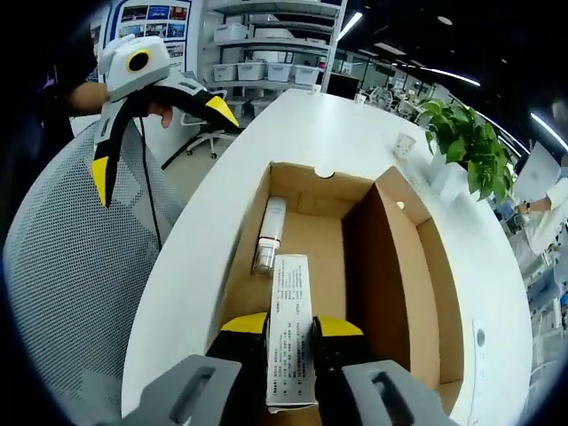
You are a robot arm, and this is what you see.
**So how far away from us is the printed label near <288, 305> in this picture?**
11.5cm

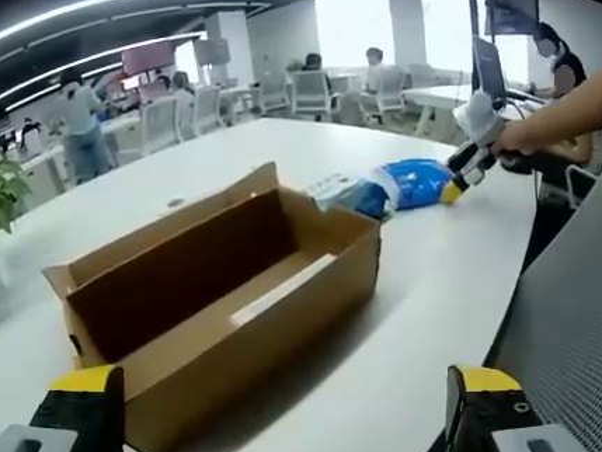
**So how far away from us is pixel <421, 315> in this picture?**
28.8cm

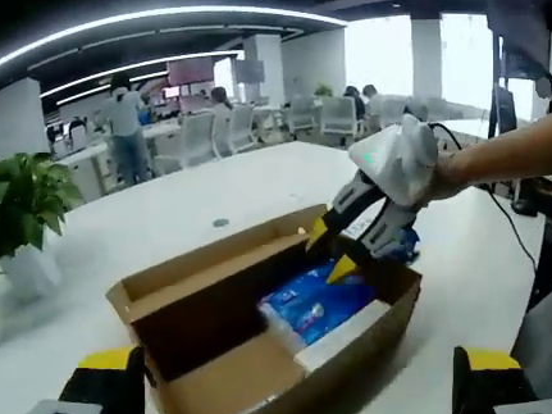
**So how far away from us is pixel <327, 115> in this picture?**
334.5cm

